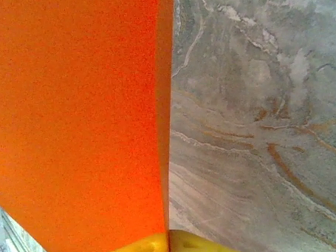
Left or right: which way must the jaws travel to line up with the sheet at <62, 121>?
left
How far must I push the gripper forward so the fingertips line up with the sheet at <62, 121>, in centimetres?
1.9
